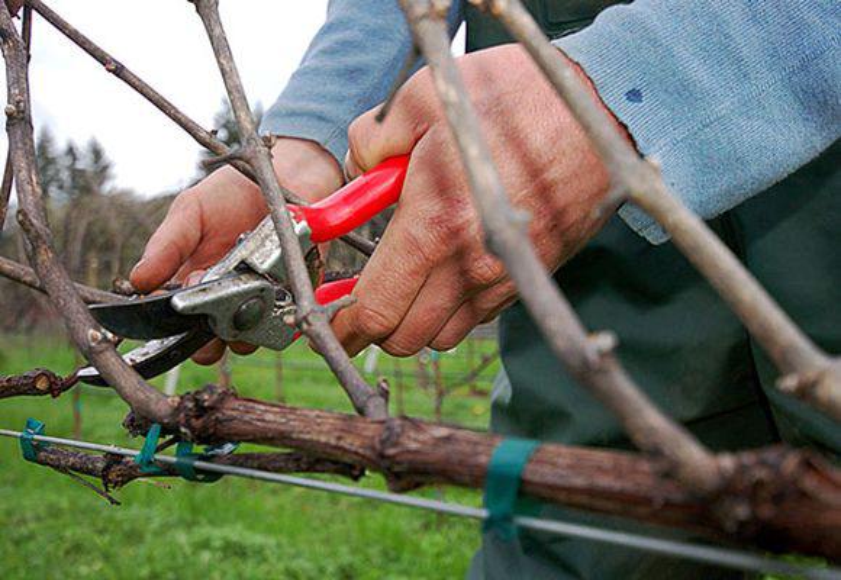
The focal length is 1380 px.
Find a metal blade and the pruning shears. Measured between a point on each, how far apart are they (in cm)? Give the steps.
Metal blade: pixel (155, 355), depth ≈ 54.9 cm
Pruning shears: pixel (248, 283), depth ≈ 53.8 cm
Gap across the image ≈ 4.8 cm
Depth gap = 54.9 - 53.8 = 1.1 cm
Total distance = √(gap across the image² + depth gap²) = √(4.8² + 1.1²) = 4.9 cm
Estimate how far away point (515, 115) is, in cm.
48.7
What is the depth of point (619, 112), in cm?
48.7
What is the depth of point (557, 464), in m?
0.359
